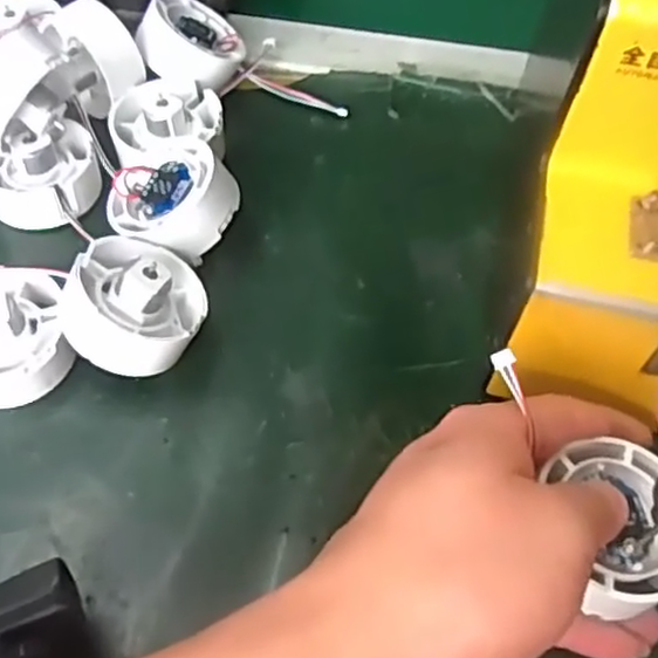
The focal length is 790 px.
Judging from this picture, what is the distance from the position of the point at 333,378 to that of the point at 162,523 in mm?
87

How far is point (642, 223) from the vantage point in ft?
0.897

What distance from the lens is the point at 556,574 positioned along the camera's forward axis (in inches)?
7.83

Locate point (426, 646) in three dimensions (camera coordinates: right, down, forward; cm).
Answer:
(2.3, 7.5, 19.0)

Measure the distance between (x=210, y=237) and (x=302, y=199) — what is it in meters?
0.066

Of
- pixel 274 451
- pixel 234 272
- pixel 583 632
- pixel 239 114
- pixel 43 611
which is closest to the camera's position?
pixel 43 611

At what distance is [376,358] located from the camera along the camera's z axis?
0.326 m

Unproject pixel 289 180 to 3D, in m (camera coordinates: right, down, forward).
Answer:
(-0.020, -0.074, 0.388)

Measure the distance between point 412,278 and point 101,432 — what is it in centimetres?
14.9

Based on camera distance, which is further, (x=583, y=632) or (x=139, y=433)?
(x=139, y=433)

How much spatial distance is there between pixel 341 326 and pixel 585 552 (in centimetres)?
15.1

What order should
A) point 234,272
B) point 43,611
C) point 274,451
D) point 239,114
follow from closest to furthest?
point 43,611 < point 274,451 < point 234,272 < point 239,114

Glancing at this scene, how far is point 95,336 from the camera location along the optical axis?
0.299 metres

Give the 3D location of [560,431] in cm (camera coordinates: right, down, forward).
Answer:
(7.7, 3.4, 26.9)

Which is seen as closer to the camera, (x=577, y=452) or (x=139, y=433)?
(x=577, y=452)

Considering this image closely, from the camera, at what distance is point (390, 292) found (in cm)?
34.5

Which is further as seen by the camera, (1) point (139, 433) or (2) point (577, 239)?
(1) point (139, 433)

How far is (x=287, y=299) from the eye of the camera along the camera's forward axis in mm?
344

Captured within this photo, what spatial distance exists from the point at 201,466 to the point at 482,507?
0.416 feet

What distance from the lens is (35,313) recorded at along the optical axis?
0.316 m

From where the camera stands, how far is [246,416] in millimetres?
310

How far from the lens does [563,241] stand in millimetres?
267

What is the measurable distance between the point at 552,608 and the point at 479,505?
29 mm
